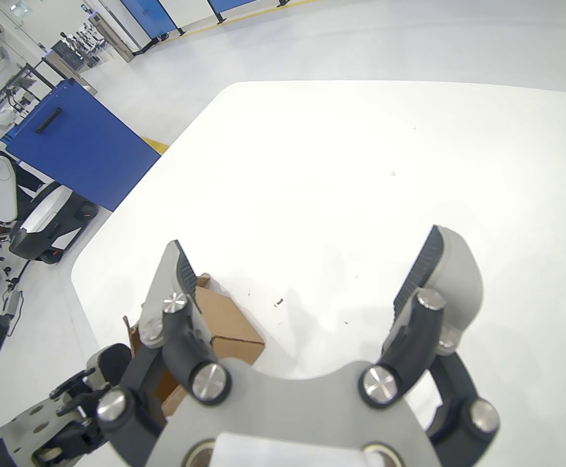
**Question:** Let me know the depth of the carton located at (227, 321). In millimetres, please.
**Answer:** 221 mm

**Question:** in the picture how much farther away pixel (216, 2) is than pixel (64, 408)
In millimetres, please.
**Answer:** 3214 mm

**Question:** How far is pixel (448, 20) from me, looking through this camera? In millimetres, please.
**Answer:** 1486 mm

**Question:** Figure out whether pixel (362, 408) or pixel (341, 134) is nearer the camera.
**Answer:** pixel (362, 408)

**Question:** What is the distance between the camera and pixel (327, 346)? In millimetres, please.
**Answer:** 221 mm

**Question:** If I'm looking through this camera, how far away is pixel (154, 266)? In millimetres, please.
**Answer:** 375 mm

**Question:** Determine the distance from pixel (362, 408) to the carton located at (227, 321). In millimetres, please.
**Answer:** 188 mm

